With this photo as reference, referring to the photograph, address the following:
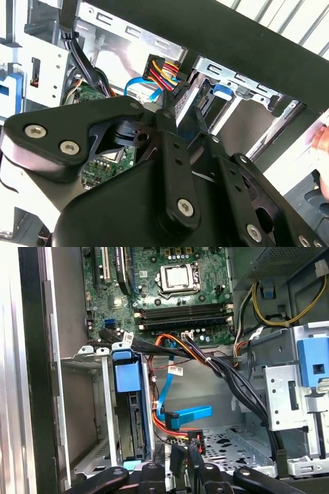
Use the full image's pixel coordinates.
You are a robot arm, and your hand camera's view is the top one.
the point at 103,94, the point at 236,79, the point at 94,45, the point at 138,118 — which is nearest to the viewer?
the point at 138,118

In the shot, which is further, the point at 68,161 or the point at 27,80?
the point at 27,80

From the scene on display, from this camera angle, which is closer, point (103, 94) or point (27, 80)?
point (27, 80)

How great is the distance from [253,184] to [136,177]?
0.07 meters

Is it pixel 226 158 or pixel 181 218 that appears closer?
pixel 181 218

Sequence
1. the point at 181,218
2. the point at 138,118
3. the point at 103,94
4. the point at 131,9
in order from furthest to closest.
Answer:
1. the point at 103,94
2. the point at 131,9
3. the point at 138,118
4. the point at 181,218

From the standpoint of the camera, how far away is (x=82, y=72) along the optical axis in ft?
0.75

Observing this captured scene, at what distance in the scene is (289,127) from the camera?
0.18m

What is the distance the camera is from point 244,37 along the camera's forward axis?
0.14 m

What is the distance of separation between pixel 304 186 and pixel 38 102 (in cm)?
207.9

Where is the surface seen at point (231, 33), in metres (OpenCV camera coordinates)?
(0.048, -0.063, 0.143)

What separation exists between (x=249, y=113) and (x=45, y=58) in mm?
241

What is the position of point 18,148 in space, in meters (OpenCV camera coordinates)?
(-0.046, 0.008, 0.063)

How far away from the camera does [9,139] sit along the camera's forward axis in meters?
0.06

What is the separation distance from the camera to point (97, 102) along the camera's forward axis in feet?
0.33

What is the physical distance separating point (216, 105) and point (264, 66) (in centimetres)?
5.7

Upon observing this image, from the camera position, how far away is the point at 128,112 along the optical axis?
10.8 cm

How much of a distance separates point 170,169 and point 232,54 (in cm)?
11.1

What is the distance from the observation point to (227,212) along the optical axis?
7.5cm

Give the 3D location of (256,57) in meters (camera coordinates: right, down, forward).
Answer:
(0.069, -0.048, 0.151)

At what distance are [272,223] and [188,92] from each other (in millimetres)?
144

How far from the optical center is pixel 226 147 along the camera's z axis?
30.2 centimetres

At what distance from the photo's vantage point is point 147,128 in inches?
4.62
